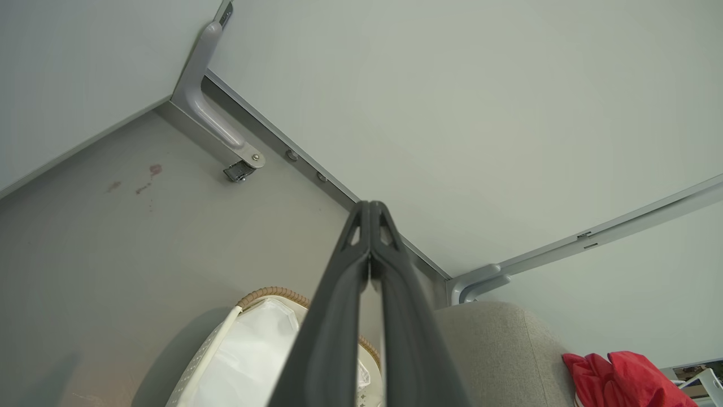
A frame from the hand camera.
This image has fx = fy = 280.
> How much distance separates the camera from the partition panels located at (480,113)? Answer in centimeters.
56.9 centimeters
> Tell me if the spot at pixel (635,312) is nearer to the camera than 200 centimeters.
Yes
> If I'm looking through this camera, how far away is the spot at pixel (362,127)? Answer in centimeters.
63.1 centimeters
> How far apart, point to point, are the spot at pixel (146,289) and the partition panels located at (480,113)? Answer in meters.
0.675 meters
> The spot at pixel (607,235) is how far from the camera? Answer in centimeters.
72.3 centimeters
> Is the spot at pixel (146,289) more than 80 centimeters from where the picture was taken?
No
